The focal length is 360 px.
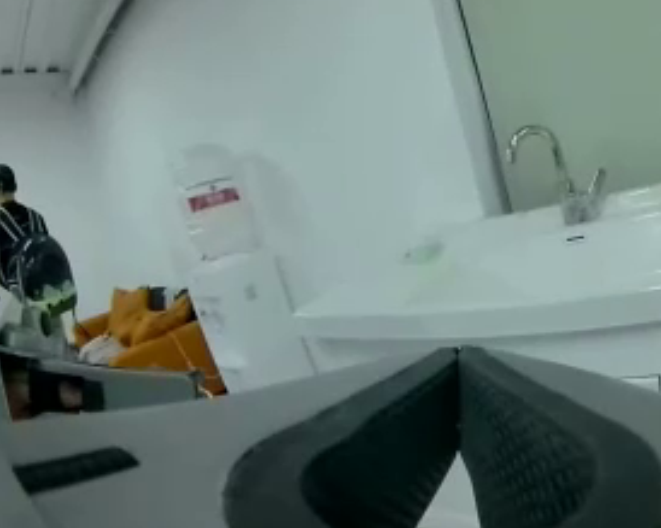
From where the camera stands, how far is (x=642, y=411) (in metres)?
0.06

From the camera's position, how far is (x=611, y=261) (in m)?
0.63

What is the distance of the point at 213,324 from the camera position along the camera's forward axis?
1.60 meters

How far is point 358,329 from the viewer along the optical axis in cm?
66.0

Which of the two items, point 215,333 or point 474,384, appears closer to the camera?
point 474,384

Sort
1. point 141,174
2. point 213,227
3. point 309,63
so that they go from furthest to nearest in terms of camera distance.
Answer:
point 141,174, point 213,227, point 309,63

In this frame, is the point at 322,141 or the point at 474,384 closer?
the point at 474,384

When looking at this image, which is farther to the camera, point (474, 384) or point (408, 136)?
point (408, 136)

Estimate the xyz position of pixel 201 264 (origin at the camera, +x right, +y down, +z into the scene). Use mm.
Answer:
(-524, 10, 1567)

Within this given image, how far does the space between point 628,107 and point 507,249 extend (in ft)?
1.69

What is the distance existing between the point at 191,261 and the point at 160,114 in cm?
98.0

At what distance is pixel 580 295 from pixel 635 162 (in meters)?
0.65

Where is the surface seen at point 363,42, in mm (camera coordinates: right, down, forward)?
(64, -666, 987)

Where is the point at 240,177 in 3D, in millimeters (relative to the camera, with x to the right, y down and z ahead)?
(-390, -350, 1569)

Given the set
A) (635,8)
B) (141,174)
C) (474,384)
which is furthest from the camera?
(141,174)

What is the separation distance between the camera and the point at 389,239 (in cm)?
117.8

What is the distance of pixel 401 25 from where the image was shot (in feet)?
2.89

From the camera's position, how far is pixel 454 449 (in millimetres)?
110

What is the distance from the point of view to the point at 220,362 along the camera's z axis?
1.68 meters

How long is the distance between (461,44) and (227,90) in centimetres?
104.5

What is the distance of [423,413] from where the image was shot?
96mm

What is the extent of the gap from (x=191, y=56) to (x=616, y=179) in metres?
1.91
